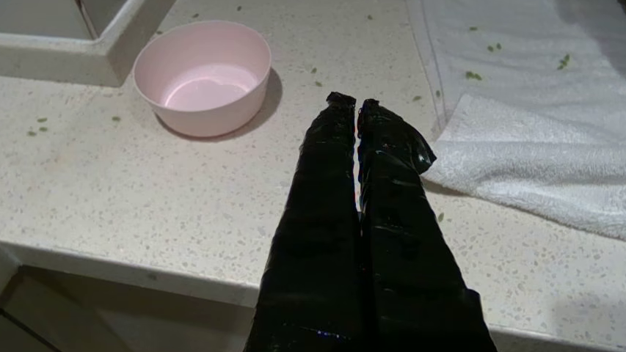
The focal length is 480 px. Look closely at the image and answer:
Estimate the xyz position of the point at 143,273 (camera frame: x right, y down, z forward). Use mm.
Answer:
(-124, 70, 348)

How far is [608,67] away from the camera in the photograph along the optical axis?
1.434ft

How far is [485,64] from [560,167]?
0.483ft

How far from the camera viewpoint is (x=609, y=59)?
44.2 cm

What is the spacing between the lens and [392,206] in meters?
0.097

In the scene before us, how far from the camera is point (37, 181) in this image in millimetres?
387

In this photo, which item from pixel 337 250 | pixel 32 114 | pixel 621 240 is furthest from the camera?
pixel 32 114

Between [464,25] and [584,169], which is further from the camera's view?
[464,25]

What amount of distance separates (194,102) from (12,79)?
192mm

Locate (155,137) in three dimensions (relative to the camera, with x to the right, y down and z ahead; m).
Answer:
(-0.137, -0.034, 0.409)

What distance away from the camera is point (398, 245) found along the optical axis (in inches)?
3.48

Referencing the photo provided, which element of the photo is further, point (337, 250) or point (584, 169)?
point (584, 169)

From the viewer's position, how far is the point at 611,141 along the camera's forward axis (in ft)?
1.245

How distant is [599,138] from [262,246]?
0.273m

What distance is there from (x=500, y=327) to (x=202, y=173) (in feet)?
0.797

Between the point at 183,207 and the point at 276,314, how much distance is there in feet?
1.008

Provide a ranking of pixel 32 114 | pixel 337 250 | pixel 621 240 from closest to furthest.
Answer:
pixel 337 250 < pixel 621 240 < pixel 32 114

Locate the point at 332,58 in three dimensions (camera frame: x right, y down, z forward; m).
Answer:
(0.019, -0.119, 0.473)

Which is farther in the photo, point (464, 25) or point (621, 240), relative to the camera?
point (464, 25)

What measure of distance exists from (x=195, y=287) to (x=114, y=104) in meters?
0.196

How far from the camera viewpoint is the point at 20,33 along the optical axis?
0.434m

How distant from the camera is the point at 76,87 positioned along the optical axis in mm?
449

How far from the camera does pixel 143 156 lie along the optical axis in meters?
0.398
